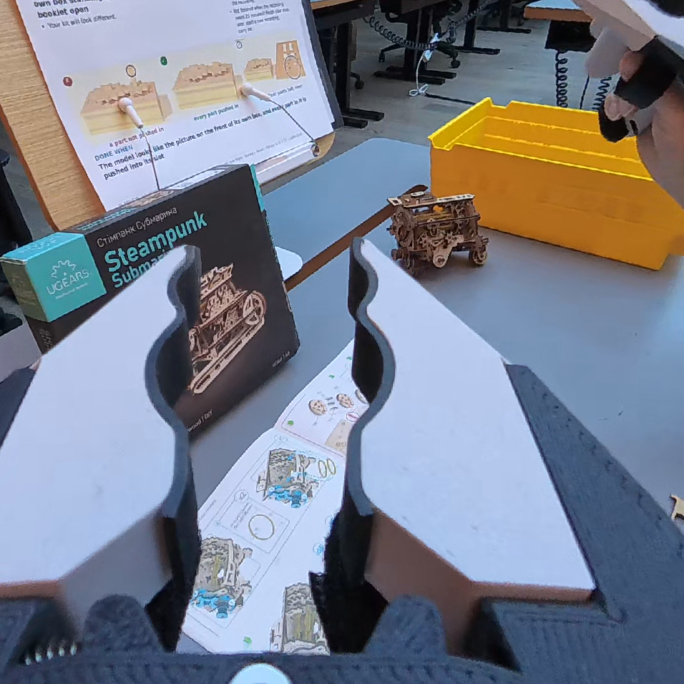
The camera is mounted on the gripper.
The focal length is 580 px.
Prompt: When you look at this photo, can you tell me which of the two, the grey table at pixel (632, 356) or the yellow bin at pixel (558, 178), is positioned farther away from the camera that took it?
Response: The more distant is the yellow bin.

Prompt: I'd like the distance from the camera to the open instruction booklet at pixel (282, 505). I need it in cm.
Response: It's roughly 39.2 centimetres from the lens.

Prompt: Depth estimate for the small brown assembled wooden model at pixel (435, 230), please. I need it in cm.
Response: The depth is 61.3 centimetres.

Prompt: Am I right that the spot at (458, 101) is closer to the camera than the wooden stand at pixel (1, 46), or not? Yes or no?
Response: No.

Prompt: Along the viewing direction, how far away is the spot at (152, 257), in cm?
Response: Around 36.9 centimetres.

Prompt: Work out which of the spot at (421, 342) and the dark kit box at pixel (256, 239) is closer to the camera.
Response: The spot at (421, 342), by the look of it.

